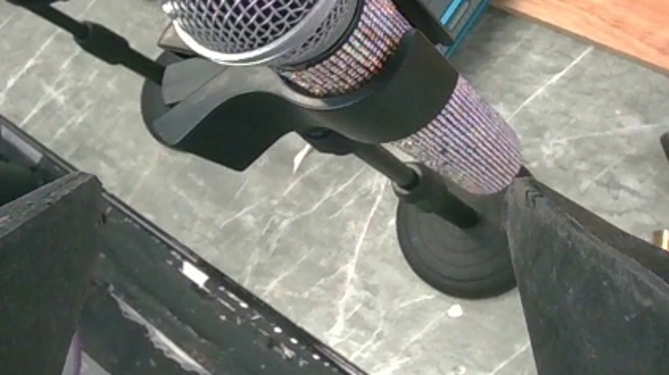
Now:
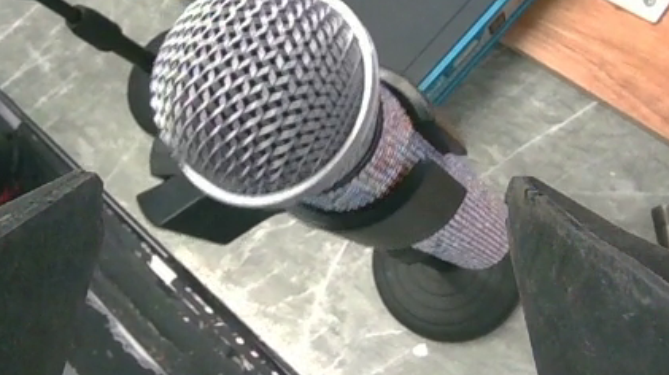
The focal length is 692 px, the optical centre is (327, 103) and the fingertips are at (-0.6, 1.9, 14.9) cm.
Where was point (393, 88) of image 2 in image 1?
out of view
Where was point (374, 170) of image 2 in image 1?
[362, 38]
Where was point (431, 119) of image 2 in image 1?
out of view
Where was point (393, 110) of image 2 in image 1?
out of view
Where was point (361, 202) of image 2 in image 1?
[352, 79]
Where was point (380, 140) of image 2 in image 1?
[364, 9]
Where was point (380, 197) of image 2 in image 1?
[371, 72]
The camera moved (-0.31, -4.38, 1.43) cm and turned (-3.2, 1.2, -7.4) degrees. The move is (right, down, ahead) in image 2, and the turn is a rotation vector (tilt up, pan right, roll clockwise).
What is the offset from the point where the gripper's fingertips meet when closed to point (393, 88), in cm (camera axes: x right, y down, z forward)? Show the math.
Same point in image 1: out of view, so can't triangulate
Depth by eye ≈ 19.2 cm
Right of the camera = (x - centre x) × depth / focal length = (393 - 327) × 19.2 / 692 = 1.8 cm
Down from the camera = (y - centre y) × depth / focal length = (88 - 103) × 19.2 / 692 = -0.4 cm
From the fingertips = (right, down, depth) - fingertips = (1.8, -0.4, 19.2) - (-0.6, 1.9, 14.9) = (2.4, -2.3, 4.3) cm
Between the fingers? no
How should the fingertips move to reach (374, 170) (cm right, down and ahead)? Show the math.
Same point in image 1: (362, 38)
Lens distortion: small
Corrected for the turn = (362, 38) rotated by (3.2, -1.2, 7.4) degrees = (358, 3)
Parallax in y = 3 - 170 = -167 px
Pixels from centre = 3 - 103 = -100 px
Depth = (focal length × move down - pixels from centre × move ahead) / parallax = (692 × (-4.38) - (-100) × 1.43) / (-167) = (-3030.96 - (-143)) / (-167) = -2887.96 / (-167) = 17.3 cm
Right of the camera = (x - centre x) × depth / focal length = (374 - 327) × 17.3 / 692 = 1.2 cm
Down from the camera = (y - centre y) × depth / focal length = (170 - 103) × 17.3 / 692 = 1.7 cm
From the fingertips = (right, down, depth) - fingertips = (1.2, 1.7, 17.3) - (-0.6, 1.9, 14.9) = (1.8, -0.2, 2.4) cm
Between the fingers? no
